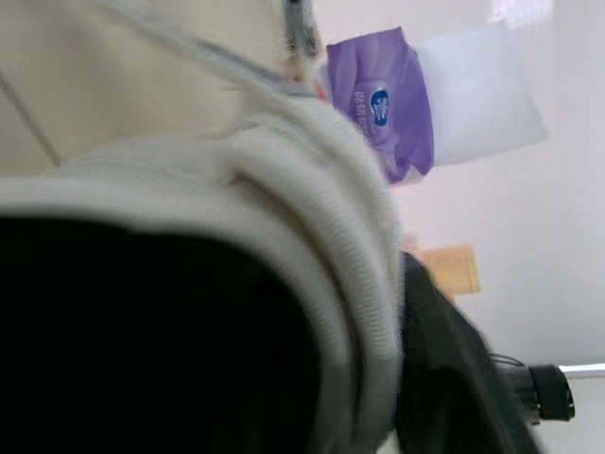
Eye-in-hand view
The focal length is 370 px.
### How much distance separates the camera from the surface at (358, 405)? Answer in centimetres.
approximately 6.1 centimetres

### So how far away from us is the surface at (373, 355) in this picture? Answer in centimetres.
approximately 5.9 centimetres

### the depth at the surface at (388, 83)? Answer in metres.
approximately 0.282 metres

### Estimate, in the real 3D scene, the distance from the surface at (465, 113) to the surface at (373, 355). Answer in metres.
approximately 0.318 metres

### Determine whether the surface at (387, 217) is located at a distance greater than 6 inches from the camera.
nope

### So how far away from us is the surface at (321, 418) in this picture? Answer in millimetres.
approximately 60 millimetres

